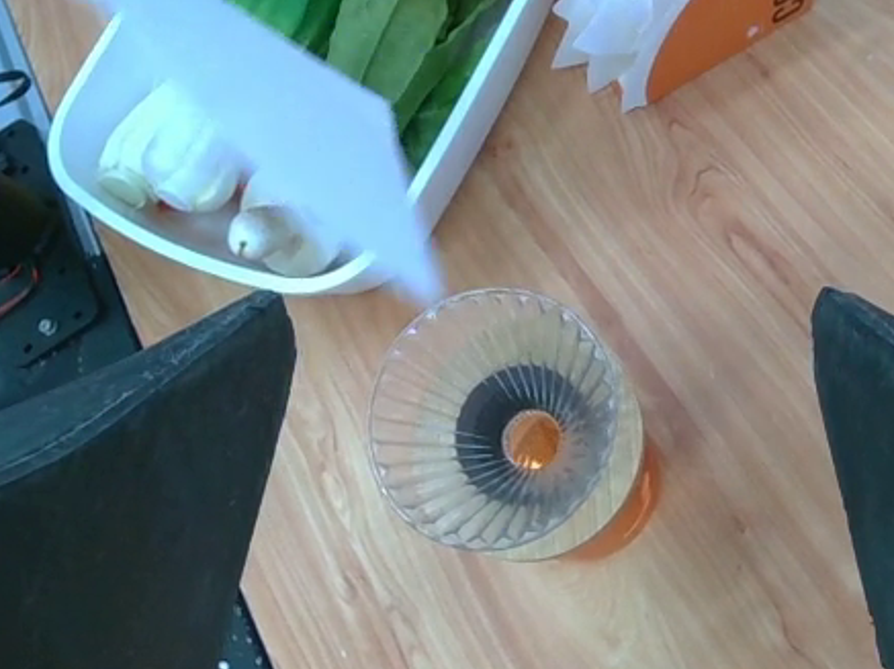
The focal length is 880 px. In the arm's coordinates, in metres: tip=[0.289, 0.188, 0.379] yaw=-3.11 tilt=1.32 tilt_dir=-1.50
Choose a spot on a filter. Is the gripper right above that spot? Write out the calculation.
Filter: at (506, 412)
Spot straight below the gripper: (661, 532)
Offset right in the picture ≈ -0.058 m
Offset up in the picture ≈ 0.039 m
Picture right, in the arm's axes = (cos(yaw), sin(yaw)) = (cos(-3.11), sin(-3.11)) = (-1.000, -0.032)
Picture up, in the arm's axes = (-sin(yaw), cos(yaw)) = (0.032, -1.000)
Move = offset right × picture right + offset up × picture up = -0.058 × (-1.000, -0.032) + 0.039 × (0.032, -1.000) = (0.059, -0.037) m
New position = tip + move = (0.289, 0.188) + (0.059, -0.037) = (0.348, 0.151) m
Length of the move = √(0.059² + (-0.037)²) = 0.070 m
Lined up (within 0.02 m)? 0.070 ≥ 0.02, so no
